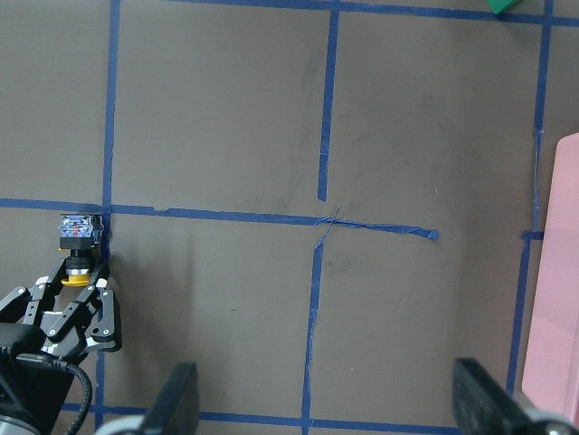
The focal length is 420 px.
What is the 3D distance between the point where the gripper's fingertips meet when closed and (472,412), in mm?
54

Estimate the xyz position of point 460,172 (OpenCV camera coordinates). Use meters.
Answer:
(0.191, -0.052, 0.471)

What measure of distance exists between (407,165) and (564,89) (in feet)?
0.632

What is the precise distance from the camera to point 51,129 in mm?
471

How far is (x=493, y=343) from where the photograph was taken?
0.479 m

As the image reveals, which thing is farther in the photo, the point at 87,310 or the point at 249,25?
the point at 249,25

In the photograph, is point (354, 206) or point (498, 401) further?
point (354, 206)

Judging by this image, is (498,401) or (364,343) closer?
(498,401)

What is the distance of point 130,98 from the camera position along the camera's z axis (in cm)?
46.9

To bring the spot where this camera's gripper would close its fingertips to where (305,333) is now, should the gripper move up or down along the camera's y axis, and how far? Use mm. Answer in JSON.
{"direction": "down", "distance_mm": 72}

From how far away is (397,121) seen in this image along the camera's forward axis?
46.8cm

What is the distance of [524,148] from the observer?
469 millimetres

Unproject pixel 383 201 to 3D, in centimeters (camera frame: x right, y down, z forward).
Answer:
(10.4, -2.0, 47.3)

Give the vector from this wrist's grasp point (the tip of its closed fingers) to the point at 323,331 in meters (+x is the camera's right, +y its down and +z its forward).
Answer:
(0.025, 0.070, 0.320)

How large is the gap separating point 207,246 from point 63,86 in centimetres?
24.0

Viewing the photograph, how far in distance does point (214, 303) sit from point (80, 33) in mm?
336

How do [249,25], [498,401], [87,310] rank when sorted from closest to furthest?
1. [498,401]
2. [87,310]
3. [249,25]

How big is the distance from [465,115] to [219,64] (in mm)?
279

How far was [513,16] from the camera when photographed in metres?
0.461

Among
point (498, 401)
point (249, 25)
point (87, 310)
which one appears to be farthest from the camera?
point (249, 25)

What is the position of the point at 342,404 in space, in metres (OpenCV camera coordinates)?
(0.060, 0.213, 0.484)

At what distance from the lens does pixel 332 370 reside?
18.99 inches

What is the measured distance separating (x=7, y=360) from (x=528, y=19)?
601 millimetres

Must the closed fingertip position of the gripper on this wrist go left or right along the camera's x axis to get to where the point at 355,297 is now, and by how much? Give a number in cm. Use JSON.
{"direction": "right", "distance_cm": 6.2}

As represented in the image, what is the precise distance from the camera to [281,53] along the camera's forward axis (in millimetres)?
465

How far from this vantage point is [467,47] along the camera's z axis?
18.23 inches

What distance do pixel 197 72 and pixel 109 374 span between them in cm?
36.0
